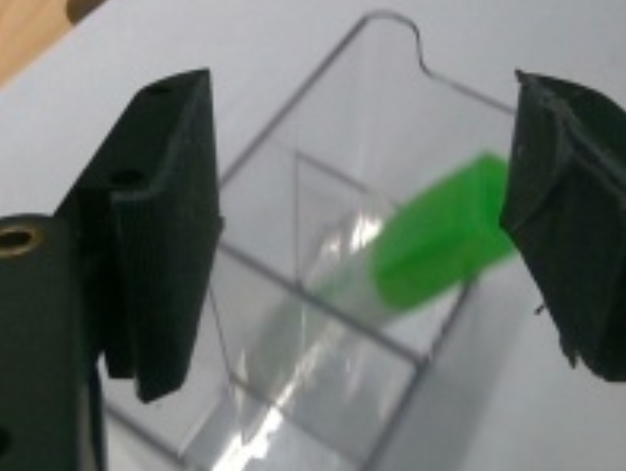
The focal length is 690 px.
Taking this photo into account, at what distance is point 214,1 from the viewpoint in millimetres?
347

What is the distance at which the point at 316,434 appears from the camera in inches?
9.08

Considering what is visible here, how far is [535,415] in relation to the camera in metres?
0.234

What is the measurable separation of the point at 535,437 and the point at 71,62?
25.6 centimetres

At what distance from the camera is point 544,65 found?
32.3 centimetres

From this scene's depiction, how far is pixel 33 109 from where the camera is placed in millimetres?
305

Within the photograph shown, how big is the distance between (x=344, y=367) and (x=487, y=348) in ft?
0.168

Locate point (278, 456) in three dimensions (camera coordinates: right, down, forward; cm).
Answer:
(-1.1, 7.1, 22.7)

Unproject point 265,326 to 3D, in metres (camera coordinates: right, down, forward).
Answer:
(-0.017, 0.032, 0.249)

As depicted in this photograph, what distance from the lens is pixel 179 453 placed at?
0.225 m

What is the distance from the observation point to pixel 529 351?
0.805 feet

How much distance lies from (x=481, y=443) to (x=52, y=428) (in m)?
0.196

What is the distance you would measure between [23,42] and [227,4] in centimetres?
11.0

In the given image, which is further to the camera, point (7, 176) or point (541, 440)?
point (7, 176)

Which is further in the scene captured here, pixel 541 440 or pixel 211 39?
pixel 211 39

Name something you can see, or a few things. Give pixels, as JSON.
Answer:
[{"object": "clear bin", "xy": [344, 291]}]

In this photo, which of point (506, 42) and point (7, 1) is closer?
point (506, 42)

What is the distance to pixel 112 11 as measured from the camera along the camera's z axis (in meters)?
0.342
